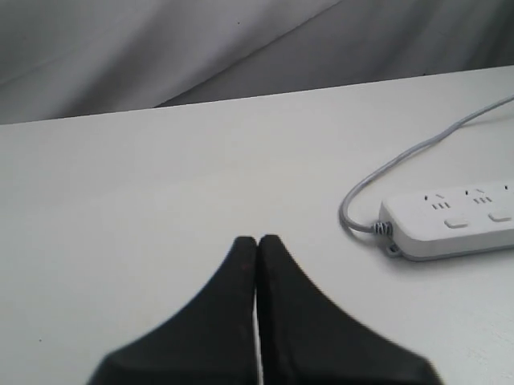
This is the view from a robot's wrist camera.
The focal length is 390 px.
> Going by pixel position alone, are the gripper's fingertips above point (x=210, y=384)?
Yes.
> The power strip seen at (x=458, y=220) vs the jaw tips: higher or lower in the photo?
In the photo, the power strip seen at (x=458, y=220) appears higher than the jaw tips.
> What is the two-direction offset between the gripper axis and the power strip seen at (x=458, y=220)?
Go 17.7cm right and 9.0cm down.
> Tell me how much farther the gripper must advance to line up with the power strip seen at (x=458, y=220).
21.5cm ahead.
